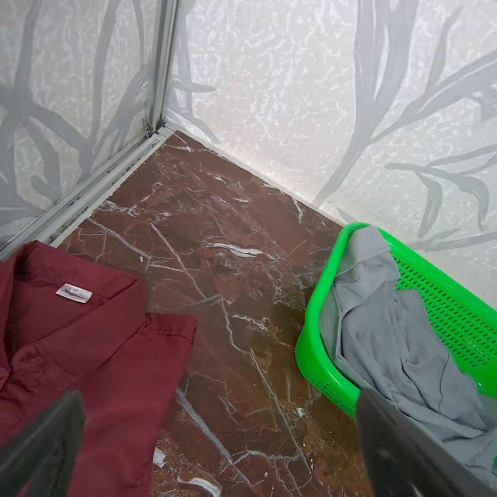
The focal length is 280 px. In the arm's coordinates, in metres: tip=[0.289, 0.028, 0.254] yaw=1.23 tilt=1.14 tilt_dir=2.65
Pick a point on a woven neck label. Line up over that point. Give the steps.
Woven neck label: pixel (73, 292)
Going straight down, the gripper lands at: (140, 450)
Gap right in the picture ≈ -0.098 m
Gap up in the picture ≈ 0.137 m
Picture right, in the arm's axes = (cos(yaw), sin(yaw)) = (cos(1.23), sin(1.23)) = (0.334, 0.942)
Picture up, in the arm's axes = (-sin(yaw), cos(yaw)) = (-0.942, 0.334)
Move = gap right * picture right + gap up * picture up = -0.098 * (0.334, 0.942) + 0.137 * (-0.942, 0.334) = (-0.162, -0.047) m
New position = tip + move = (0.289, 0.028) + (-0.162, -0.047) = (0.127, -0.019) m
Length of the move = sqrt((-0.162)^2 + (-0.047)^2) = 0.169 m
Already lined up (within 0.02 m)? 0.169 >= 0.02, so no
